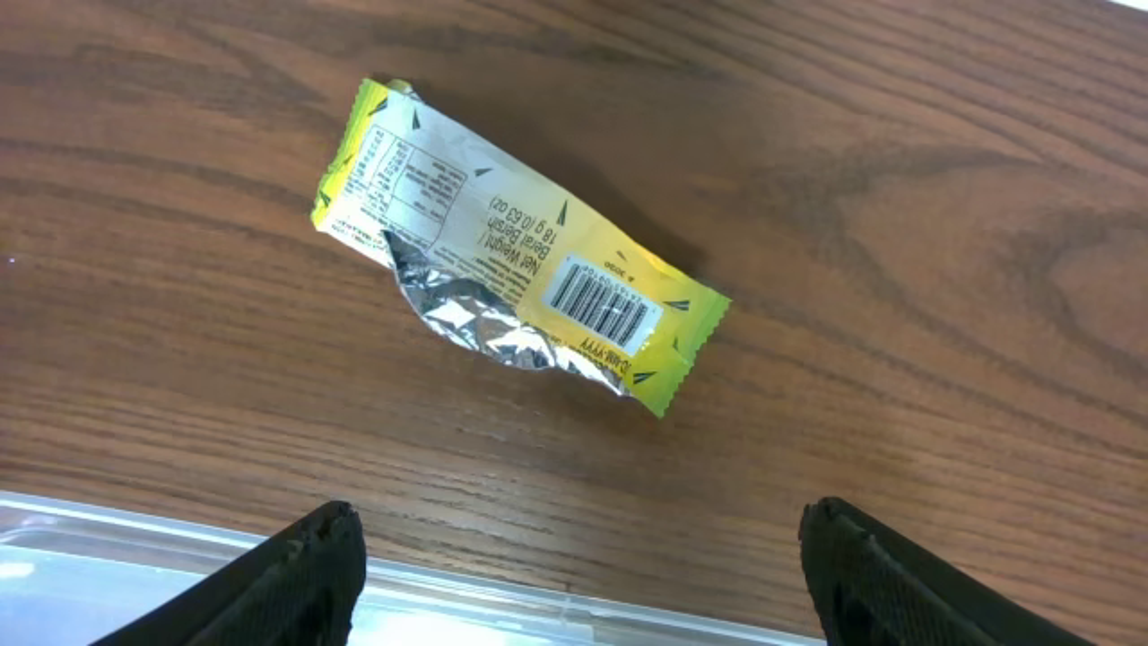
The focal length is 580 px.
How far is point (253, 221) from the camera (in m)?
0.188
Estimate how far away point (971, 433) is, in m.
0.207
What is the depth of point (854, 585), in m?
0.073
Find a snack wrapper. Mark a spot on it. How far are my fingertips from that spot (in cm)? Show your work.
Where the fingertips would meet: at (573, 530), depth ≈ 9.5 cm
Snack wrapper: at (512, 270), depth ≈ 16.8 cm
Ahead = object depth − fingertip depth = 16.8 − 9.5 = 7.3 cm
Right of the fingertips ≈ -1.9 cm
Down from the fingertips ≈ -4.9 cm
Distance = √(ahead² + right² + down²) = √(7.3² + (-1.9)² + (-4.9)²) = 9.0 cm
